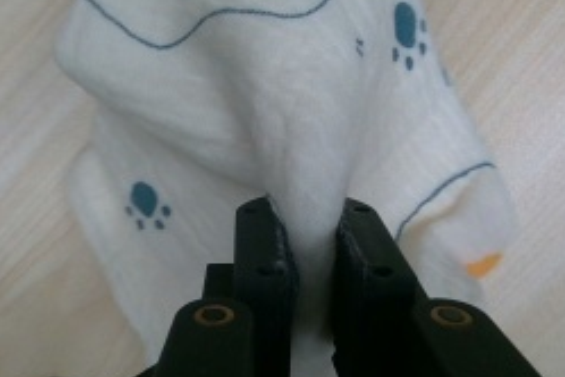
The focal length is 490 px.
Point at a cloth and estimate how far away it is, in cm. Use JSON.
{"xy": [253, 112], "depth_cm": 9.3}
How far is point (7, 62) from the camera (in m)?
0.158
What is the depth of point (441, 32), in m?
0.153
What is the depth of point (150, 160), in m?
0.143
